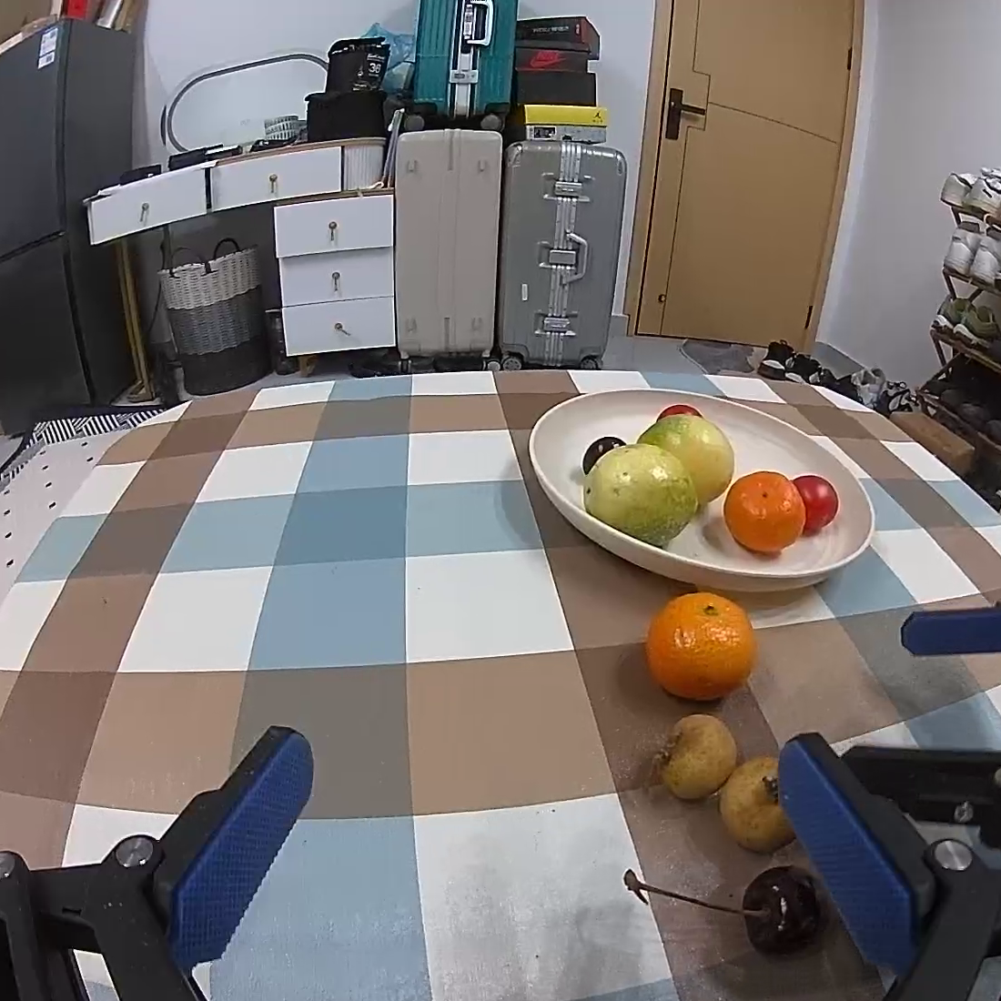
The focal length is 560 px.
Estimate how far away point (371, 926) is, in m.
0.129
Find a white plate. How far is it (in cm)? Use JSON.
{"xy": [769, 437], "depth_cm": 35.1}
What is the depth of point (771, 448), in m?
0.349
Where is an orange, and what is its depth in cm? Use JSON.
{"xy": [698, 642], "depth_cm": 18.4}
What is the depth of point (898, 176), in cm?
147.2
